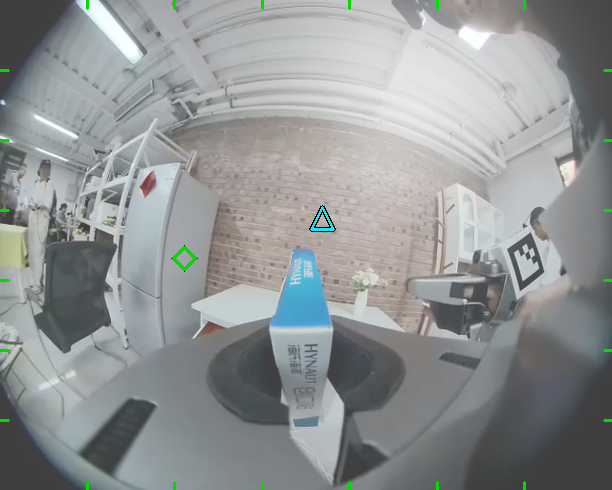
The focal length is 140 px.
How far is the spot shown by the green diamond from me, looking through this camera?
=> about 0.87 metres
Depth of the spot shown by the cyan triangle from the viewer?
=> about 1.24 metres
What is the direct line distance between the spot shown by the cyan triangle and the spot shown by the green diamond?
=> about 1.15 metres
